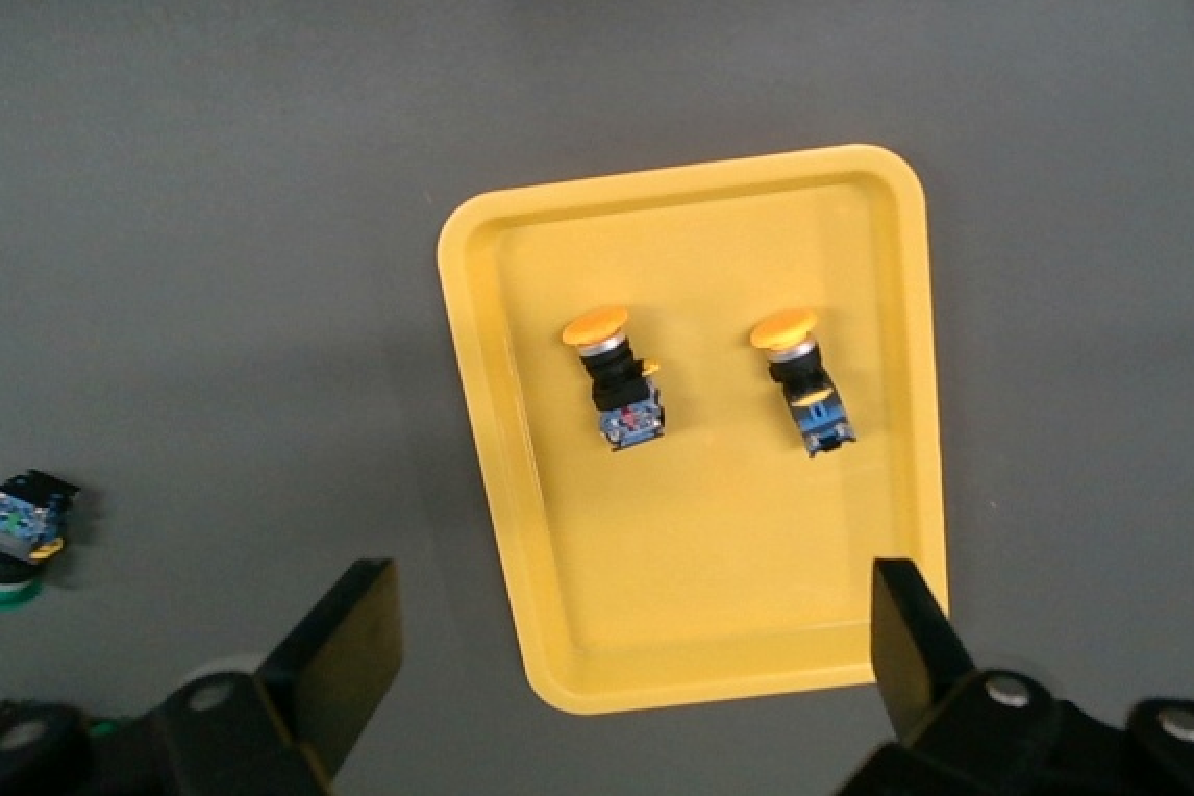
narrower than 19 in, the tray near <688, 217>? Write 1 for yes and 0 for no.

1

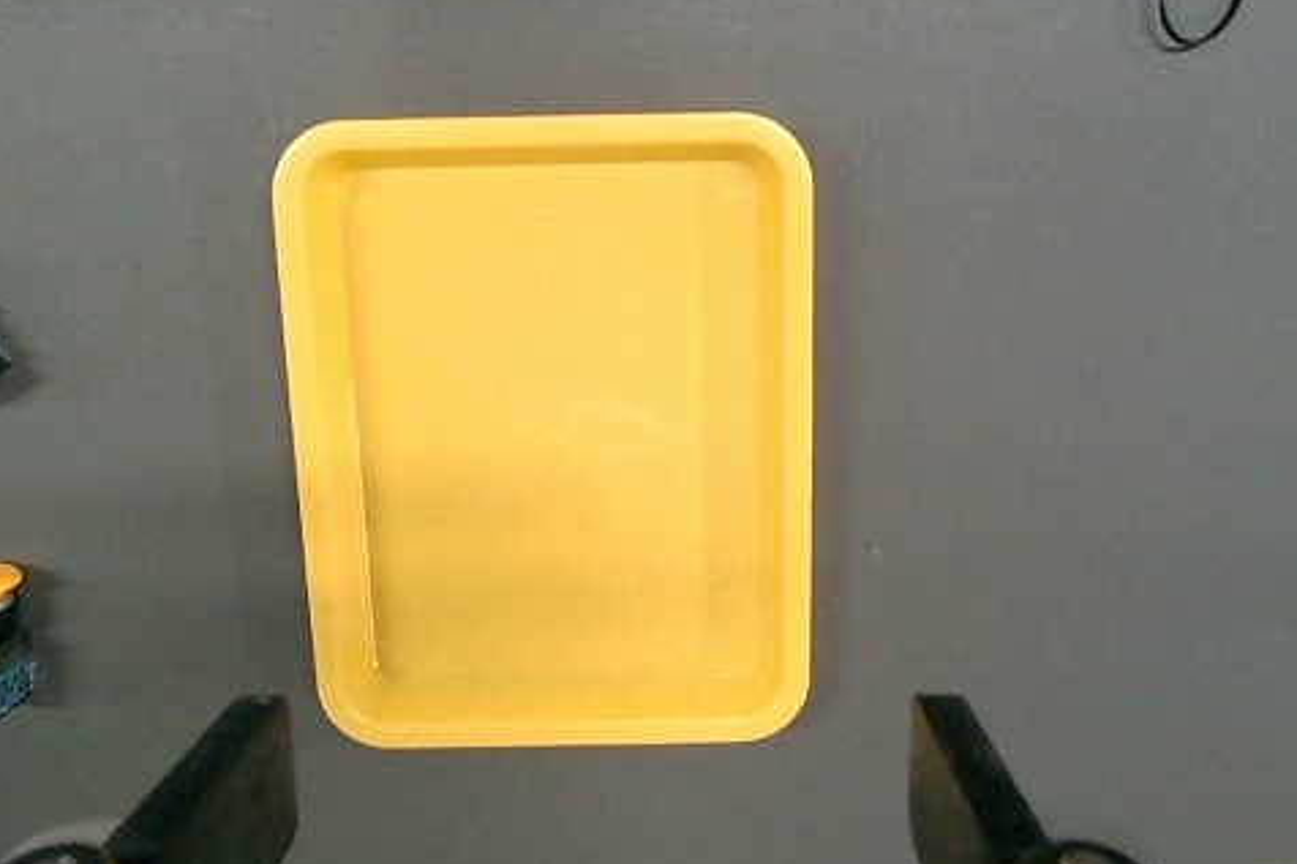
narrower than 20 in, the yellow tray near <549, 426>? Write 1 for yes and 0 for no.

1

